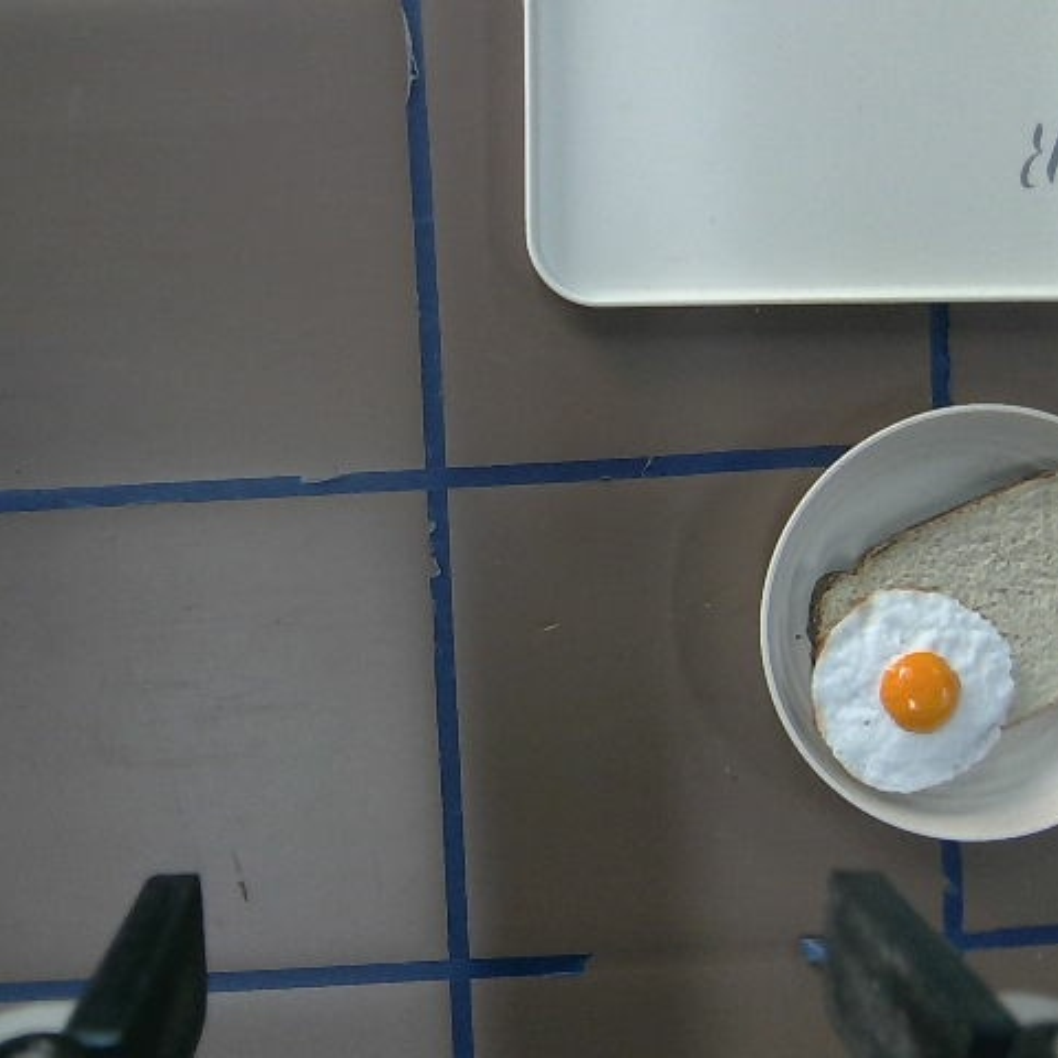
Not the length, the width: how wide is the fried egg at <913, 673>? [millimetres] Close to 90 millimetres.
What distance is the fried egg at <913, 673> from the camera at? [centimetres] Its depth is about 45.7 centimetres.
